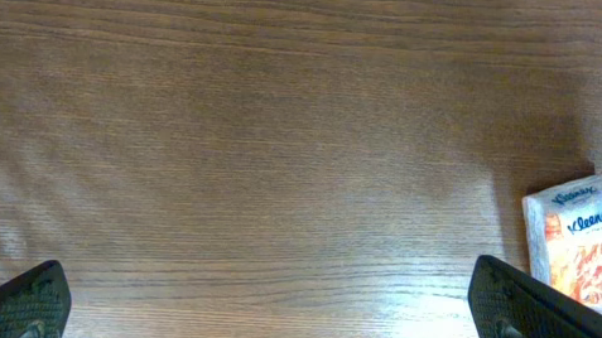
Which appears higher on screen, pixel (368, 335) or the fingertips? the fingertips
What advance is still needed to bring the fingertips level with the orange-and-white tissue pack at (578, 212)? approx. 11.6 cm
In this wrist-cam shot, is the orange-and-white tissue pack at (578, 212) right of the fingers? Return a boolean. true
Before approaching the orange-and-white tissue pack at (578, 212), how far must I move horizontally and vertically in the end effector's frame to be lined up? right 17.3 cm / down 6.7 cm
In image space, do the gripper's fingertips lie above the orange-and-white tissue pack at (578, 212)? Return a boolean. false
